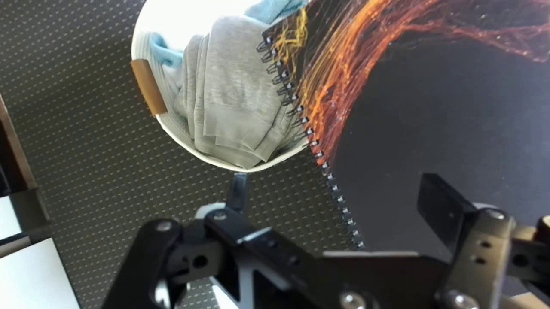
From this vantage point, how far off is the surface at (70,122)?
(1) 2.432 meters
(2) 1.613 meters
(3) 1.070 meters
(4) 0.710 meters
3
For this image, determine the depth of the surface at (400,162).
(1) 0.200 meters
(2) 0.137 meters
1
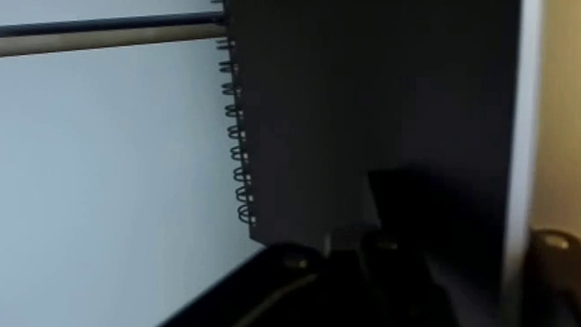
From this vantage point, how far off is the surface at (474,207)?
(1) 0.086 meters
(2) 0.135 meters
2
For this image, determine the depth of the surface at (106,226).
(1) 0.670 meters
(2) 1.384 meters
2
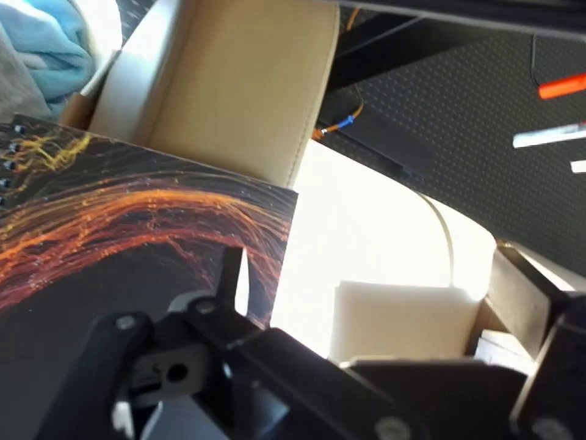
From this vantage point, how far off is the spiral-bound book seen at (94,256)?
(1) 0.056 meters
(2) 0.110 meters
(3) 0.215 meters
3
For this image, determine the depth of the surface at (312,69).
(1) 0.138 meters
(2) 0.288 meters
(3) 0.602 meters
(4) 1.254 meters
2
